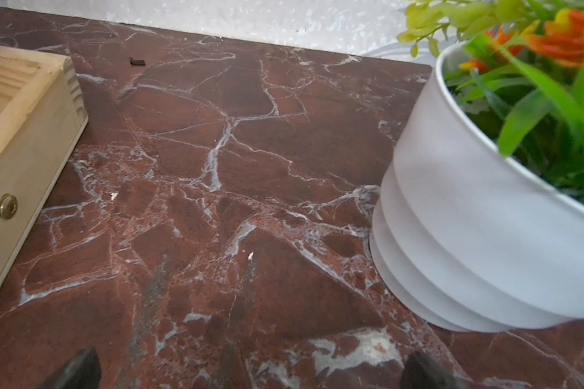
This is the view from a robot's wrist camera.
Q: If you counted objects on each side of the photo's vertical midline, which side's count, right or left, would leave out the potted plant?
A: Left
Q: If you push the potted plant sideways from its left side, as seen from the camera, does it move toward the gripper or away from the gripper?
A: Away from the gripper
